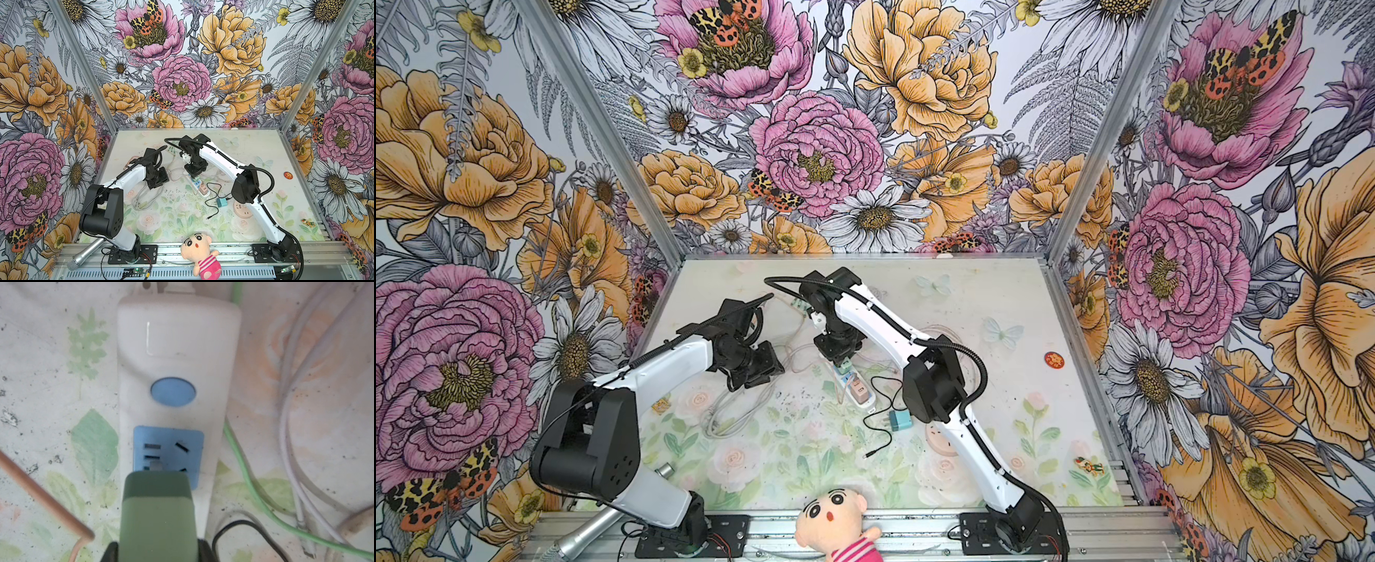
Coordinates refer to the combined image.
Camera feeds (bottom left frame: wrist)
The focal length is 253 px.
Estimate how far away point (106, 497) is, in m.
0.18
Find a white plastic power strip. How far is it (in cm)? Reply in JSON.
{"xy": [176, 347], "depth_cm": 10.5}
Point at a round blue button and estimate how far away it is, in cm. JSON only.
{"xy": [173, 392], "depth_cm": 11.3}
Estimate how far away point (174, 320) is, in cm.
10.1
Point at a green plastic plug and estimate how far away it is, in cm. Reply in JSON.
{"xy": [158, 523], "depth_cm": 8.5}
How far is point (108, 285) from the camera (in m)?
0.12
